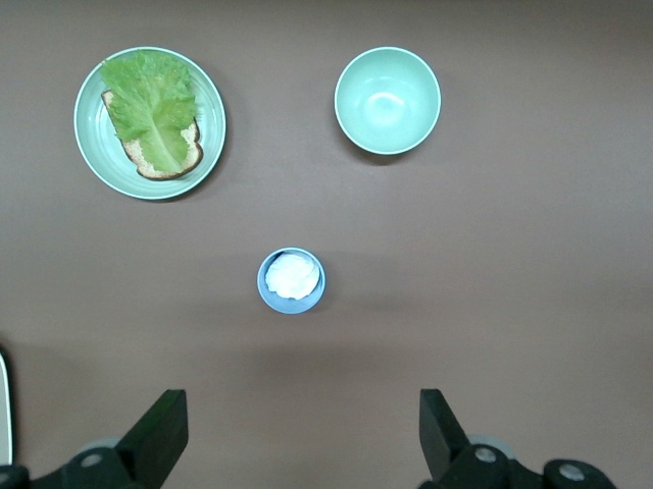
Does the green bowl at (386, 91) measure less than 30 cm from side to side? Yes
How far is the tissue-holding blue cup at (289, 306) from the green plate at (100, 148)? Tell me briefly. The distance is about 33.5 cm.
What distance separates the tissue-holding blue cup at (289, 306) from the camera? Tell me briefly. Depth: 54.0 cm.
